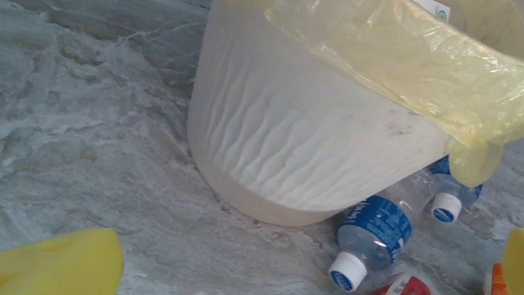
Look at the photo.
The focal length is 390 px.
(1) For a grab at the centre of this view, which way would the grab be too far relative to the blue-labelled bottle at (377, 227), right or left?
Solution: left
(2) If you stood opposite the camera facing the lens, which side is the blue-labelled bottle at (377, 227) on, left or right?
Solution: left
